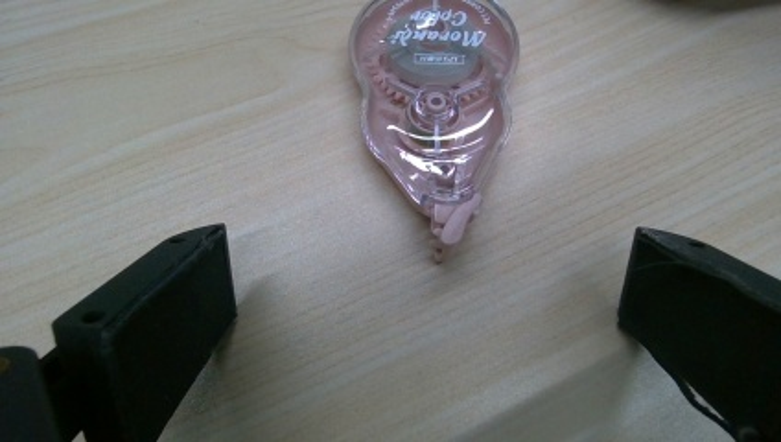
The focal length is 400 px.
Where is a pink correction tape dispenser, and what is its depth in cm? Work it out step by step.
Position in the image: (431, 48)
Edge pixels: (363, 130), (507, 130)
Apparent size = 507 - 363 = 144 px
Physical size ≈ 4.1 cm
Distance from the camera = focal length × physical size / apparent size = 400 × 4.1 / 144 = 11.4 cm
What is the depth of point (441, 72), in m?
0.116
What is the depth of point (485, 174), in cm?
10.9
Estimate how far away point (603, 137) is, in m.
0.120
